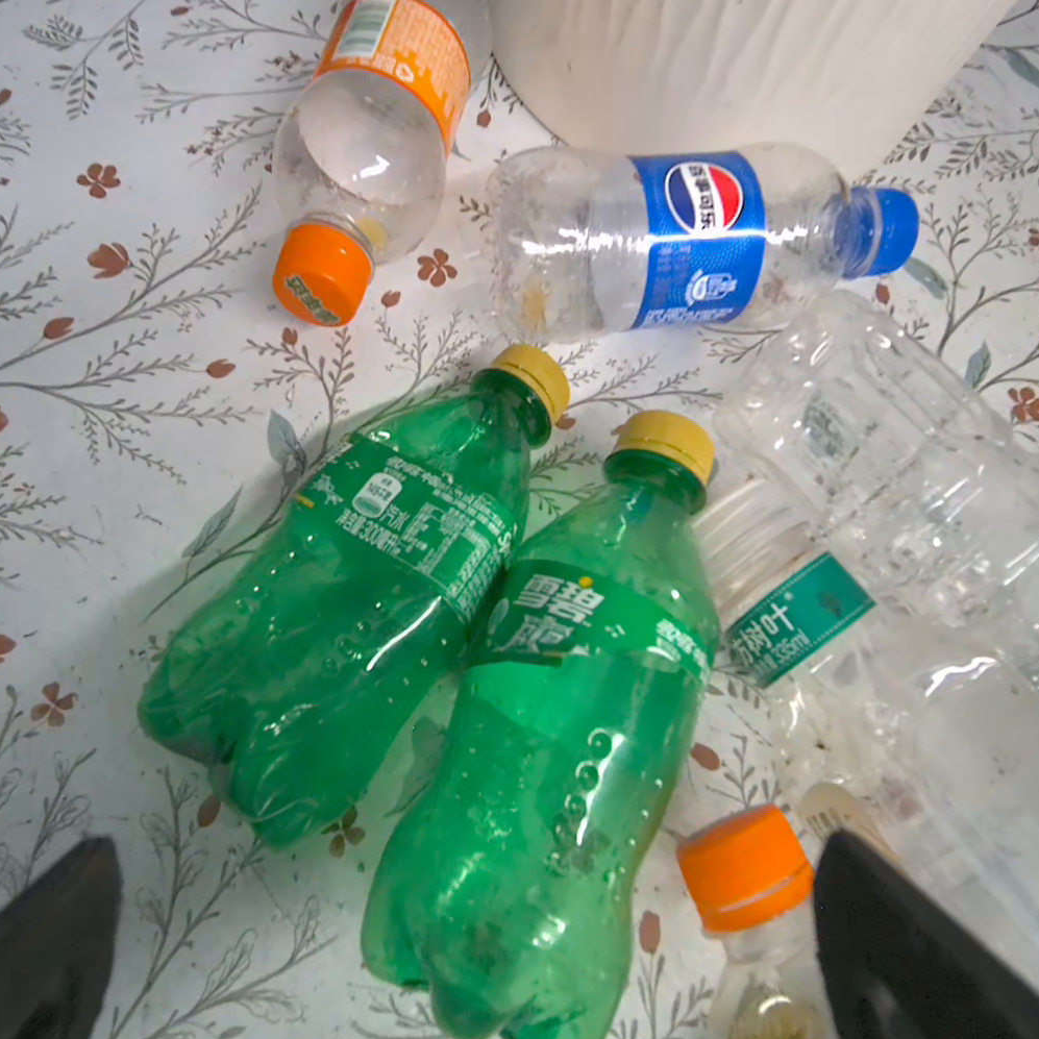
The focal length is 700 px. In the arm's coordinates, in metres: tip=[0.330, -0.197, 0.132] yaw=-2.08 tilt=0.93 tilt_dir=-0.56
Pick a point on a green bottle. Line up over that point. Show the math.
Green bottle: at (514, 855)
Spot straight below the gripper: (438, 872)
Error right in the picture ≈ 0.017 m
Error up in the picture ≈ 0.003 m
Picture right, in the arm's axes = (cos(yaw), sin(yaw)) = (cos(-2.08), sin(-2.08)) = (-0.487, -0.873)
Picture up, in the arm's axes = (-sin(yaw), cos(yaw)) = (0.873, -0.487)
Move = error right × picture right + error up × picture up = 0.017 × (-0.487, -0.873) + 0.003 × (0.873, -0.487) = (-0.006, -0.016) m
Goal = tip + move = (0.330, -0.197) + (-0.006, -0.016) = (0.324, -0.213) m
Distance to move = √((-0.006)² + (-0.016)²) = 0.017 m
Lined up before the move (within 0.02 m)? 0.017 < 0.02, so yes
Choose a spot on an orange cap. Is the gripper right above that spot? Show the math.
Orange cap: at (744, 863)
Spot straight below the gripper: (438, 872)
Error right in the picture ≈ 0.073 m
Error up in the picture ≈ 0.000 m
Picture right, in the arm's axes = (cos(yaw), sin(yaw)) = (cos(-2.08), sin(-2.08)) = (-0.487, -0.873)
Picture up, in the arm's axes = (-sin(yaw), cos(yaw)) = (0.873, -0.487)
Move = error right × picture right + error up × picture up = 0.073 × (-0.487, -0.873) + 0.000 × (0.873, -0.487) = (-0.036, -0.064) m
Goal = tip + move = (0.330, -0.197) + (-0.036, -0.064) = (0.294, -0.261) m
Distance to move = √((-0.036)² + (-0.064)²) = 0.073 m
Lined up (within 0.02 m)? 0.073 ≥ 0.02, so no
